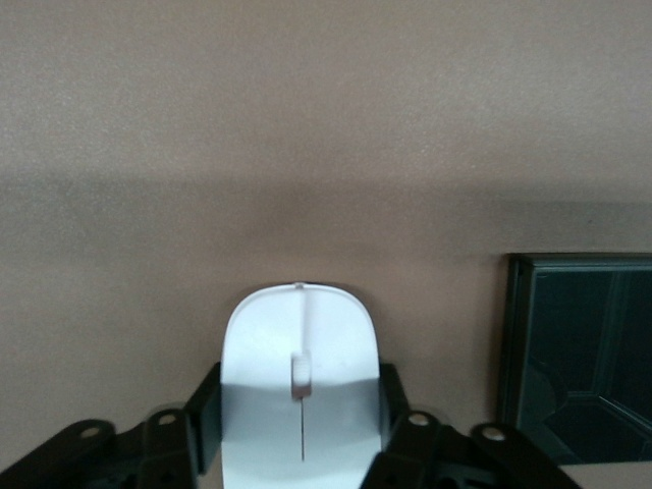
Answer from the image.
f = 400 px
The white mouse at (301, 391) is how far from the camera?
~138mm.
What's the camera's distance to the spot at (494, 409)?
~162mm.
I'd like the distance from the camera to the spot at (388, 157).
~141mm.
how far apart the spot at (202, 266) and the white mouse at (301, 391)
~57mm.
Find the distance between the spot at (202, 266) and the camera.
~142mm.
